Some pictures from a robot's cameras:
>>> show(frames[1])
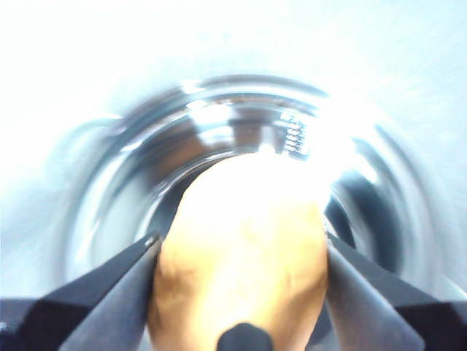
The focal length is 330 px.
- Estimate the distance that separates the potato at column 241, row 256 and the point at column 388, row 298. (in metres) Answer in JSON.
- {"result_m": 0.040}
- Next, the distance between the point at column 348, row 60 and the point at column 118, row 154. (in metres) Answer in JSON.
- {"result_m": 0.316}
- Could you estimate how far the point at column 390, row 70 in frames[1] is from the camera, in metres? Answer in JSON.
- {"result_m": 0.410}
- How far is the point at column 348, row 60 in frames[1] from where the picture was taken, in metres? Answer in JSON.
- {"result_m": 0.420}
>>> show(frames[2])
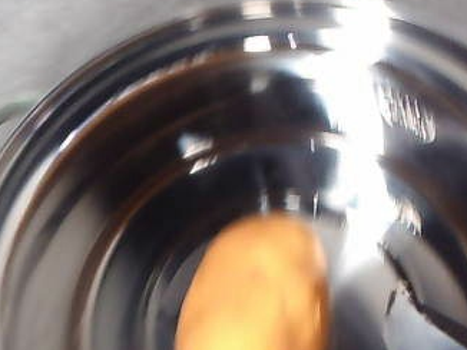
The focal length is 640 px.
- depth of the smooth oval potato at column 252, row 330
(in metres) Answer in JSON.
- {"result_m": 0.249}
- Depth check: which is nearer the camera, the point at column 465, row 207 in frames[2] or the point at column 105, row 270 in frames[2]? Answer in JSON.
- {"result": "point at column 465, row 207 in frames[2]"}
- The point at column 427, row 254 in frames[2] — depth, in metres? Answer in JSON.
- {"result_m": 0.298}
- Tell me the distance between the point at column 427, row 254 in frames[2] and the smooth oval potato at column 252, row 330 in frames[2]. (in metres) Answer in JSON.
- {"result_m": 0.095}
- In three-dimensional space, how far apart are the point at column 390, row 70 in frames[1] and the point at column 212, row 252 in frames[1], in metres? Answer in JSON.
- {"result_m": 0.403}
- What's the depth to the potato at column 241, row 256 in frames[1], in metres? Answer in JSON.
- {"result_m": 0.088}
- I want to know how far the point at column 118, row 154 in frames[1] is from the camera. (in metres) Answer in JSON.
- {"result_m": 0.244}
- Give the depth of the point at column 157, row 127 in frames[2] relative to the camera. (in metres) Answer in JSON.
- {"result_m": 0.294}
